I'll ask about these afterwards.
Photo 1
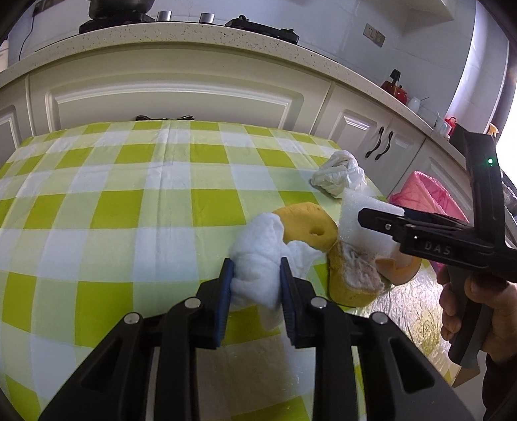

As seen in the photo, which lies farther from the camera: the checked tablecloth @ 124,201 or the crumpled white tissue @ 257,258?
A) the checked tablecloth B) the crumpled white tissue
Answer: A)
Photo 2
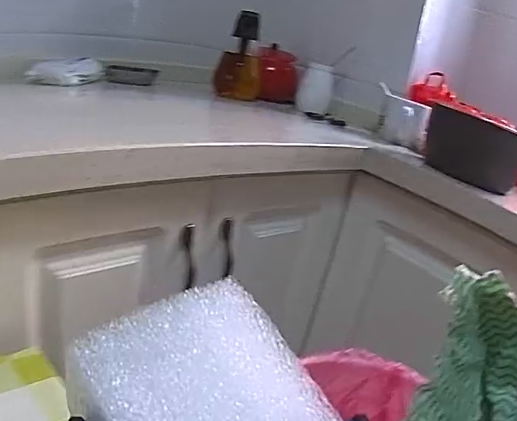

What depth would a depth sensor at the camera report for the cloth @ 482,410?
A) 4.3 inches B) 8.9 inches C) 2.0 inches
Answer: B)
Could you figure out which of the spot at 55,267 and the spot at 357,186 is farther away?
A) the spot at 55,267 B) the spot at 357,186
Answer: B)
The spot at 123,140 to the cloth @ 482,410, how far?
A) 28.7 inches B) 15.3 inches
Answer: B)
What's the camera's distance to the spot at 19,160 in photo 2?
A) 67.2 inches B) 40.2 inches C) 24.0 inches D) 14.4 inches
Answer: D)
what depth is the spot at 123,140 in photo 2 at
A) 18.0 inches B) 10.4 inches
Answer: A)
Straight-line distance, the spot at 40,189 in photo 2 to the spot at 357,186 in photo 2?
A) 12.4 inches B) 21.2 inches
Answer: B)
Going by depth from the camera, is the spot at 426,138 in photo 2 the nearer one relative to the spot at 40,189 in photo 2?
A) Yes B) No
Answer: B)
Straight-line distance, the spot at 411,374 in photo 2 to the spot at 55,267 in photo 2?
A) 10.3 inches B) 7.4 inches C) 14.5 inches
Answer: C)
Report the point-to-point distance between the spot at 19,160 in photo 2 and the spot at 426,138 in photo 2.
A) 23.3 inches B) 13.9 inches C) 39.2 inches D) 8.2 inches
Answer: A)
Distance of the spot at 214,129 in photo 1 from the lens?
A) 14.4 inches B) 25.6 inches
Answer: A)
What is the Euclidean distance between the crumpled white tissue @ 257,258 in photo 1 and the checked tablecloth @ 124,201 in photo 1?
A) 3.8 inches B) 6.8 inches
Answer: B)
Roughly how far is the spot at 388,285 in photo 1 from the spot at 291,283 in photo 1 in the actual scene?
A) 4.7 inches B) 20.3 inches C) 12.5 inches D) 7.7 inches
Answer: D)
